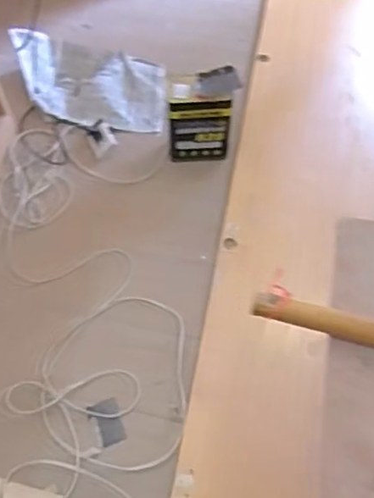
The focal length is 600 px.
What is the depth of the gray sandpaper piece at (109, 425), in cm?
135.2
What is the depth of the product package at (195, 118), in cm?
162.7
